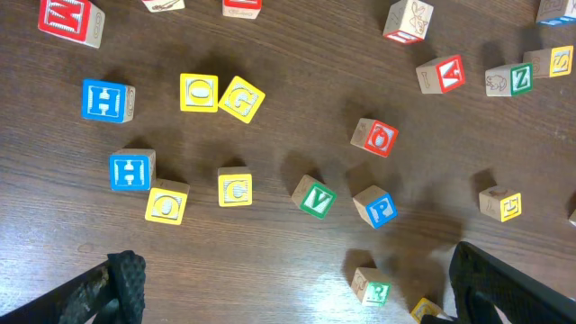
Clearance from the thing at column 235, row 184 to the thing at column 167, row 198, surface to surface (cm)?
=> About 2.8 cm.
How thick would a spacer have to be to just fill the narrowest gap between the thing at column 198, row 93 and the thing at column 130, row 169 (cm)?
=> About 4.3 cm.
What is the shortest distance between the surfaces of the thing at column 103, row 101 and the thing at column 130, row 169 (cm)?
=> About 2.3 cm.
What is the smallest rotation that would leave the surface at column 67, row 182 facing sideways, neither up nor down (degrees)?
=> About 90 deg.
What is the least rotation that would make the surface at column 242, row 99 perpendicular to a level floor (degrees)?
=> About 89 deg.
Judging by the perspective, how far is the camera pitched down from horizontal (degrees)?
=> About 72 deg.
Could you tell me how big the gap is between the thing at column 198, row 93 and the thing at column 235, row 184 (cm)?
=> About 5.3 cm.
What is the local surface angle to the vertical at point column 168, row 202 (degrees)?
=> About 90 deg.
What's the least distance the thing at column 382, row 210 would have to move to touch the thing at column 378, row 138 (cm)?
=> About 4.0 cm.
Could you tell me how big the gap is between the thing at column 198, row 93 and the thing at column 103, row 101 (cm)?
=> About 3.9 cm.
